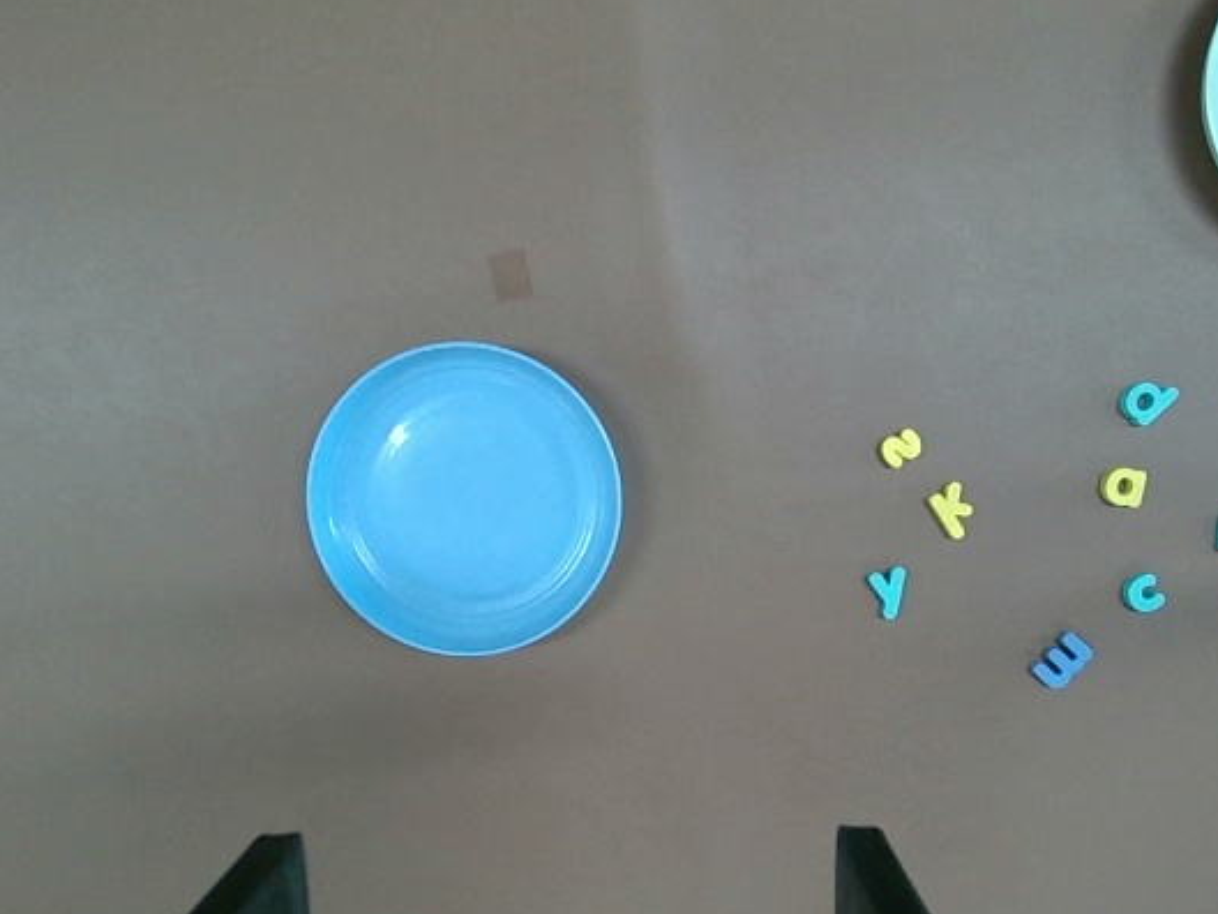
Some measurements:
Any idea how wide the blue plate @ (464, 474) is, in centimeters? Just the number.
19.8
the depth at the blue plate @ (464, 474), in centimeters? Just the number.
57.9
